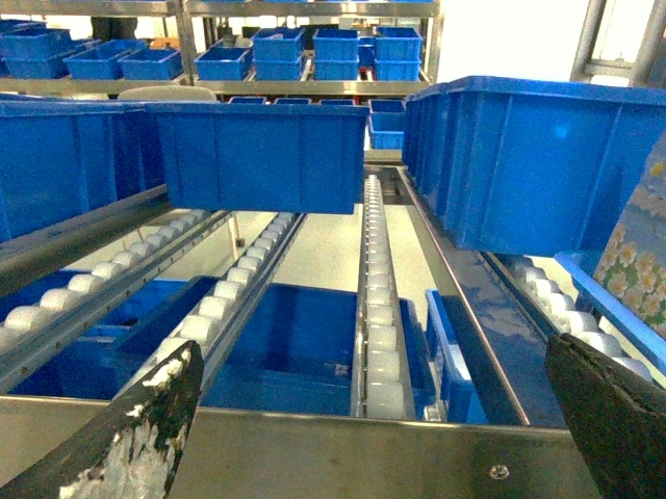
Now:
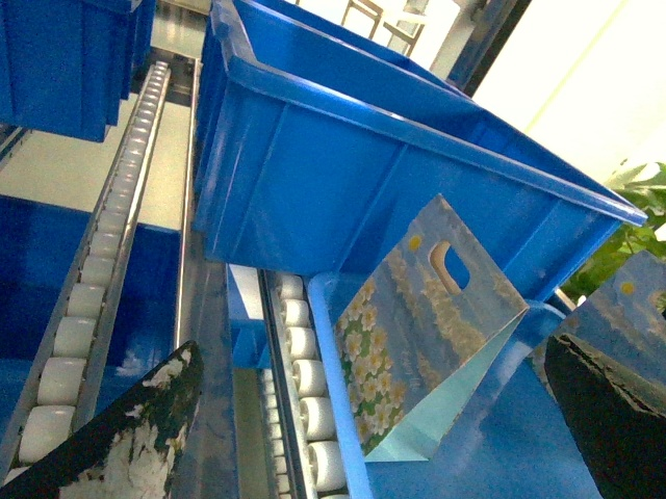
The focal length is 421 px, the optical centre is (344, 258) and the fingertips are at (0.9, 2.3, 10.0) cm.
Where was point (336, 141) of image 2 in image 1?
[556, 120]
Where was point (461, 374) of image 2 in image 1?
out of view
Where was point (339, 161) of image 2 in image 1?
[562, 137]
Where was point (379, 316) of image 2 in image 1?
[639, 245]
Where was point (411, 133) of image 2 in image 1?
[624, 94]
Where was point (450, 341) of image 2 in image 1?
out of view
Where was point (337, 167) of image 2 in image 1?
[561, 143]
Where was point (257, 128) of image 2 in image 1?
[490, 123]
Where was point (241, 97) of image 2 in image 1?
[474, 104]
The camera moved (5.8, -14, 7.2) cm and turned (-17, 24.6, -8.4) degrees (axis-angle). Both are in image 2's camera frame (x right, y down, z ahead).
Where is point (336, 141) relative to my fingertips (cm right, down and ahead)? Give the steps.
In image 1: (556, 120)
Lens distortion: small
Corrected for the turn = (556, 120) rotated by (17, -24.6, 8.4) degrees = (399, 12)
Shift in y = 12 - 141 = -129 px
Pixels from centre = 12 - 258 = -246 px
Depth = (focal length × move down - pixels from centre × move ahead) / shift = (421 × (-14) - (-246) × 7.2) / (-129) = (-5894 - (-1771.2)) / (-129) = -4122.8 / (-129) = 32.0 cm
Right of the camera = (x - centre x) × depth / focal length = (336 - 344) × 32.0 / 421 = -0.6 cm
Down from the camera = (y - centre y) × depth / focal length = (141 - 258) × 32.0 / 421 = -8.9 cm
From the fingertips = (right, down, depth) - fingertips = (-0.6, -8.9, 32.0) - (0.9, 2.3, 10.0) = (-1.5, -11.2, 22.0) cm
Between the fingers? no
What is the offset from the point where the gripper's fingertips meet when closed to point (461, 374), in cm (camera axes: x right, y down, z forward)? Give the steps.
In image 1: out of view, so can't triangulate
Depth ≈ 24.4 cm
Right of the camera = (x - centre x) × depth / focal length = (461 - 344) × 24.4 / 421 = 6.8 cm
Down from the camera = (y - centre y) × depth / focal length = (374 - 258) × 24.4 / 421 = 6.7 cm
From the fingertips = (right, down, depth) - fingertips = (6.8, 6.7, 24.4) - (0.9, 2.3, 10.0) = (5.9, 4.4, 14.4) cm
Between the fingers? no
